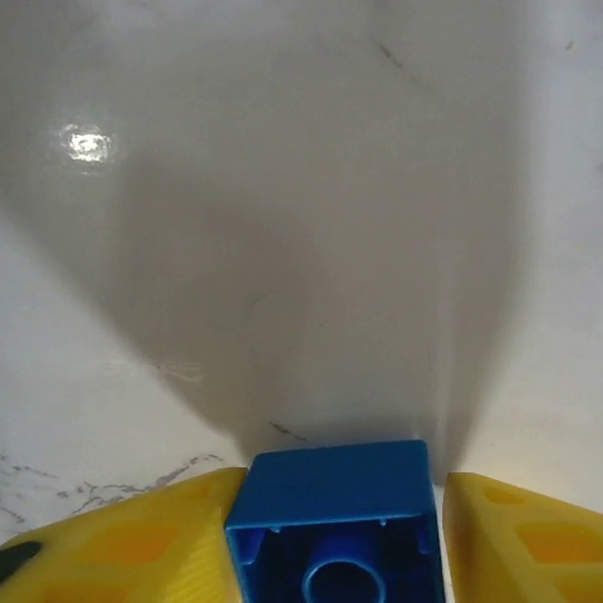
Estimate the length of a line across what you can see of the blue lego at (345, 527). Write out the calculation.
True span ≈ 3.2 cm
Opposite edges: (227, 538), (436, 520)
Apparent span = sqrt((436 - 227)^2 + (538 - 520)^2) = 210 px
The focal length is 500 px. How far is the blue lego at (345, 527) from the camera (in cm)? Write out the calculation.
Distance from the camera = focal length * true span / apparent span = 500 * 3.2 / 210 = 7.6 cm
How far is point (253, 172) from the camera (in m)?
0.08
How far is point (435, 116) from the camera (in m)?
0.08
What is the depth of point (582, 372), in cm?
8.7
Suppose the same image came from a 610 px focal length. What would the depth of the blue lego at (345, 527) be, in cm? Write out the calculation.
Distance from the camera = focal length * true span / apparent span = 610 * 3.2 / 210 = 9.3 cm
